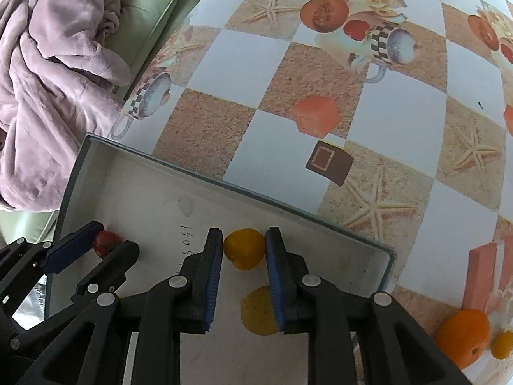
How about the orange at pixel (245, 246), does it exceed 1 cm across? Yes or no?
yes
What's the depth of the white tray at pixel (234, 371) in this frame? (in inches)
4.5 in
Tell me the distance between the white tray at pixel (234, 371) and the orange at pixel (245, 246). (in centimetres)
8.8 cm
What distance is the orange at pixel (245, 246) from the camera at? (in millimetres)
115 mm
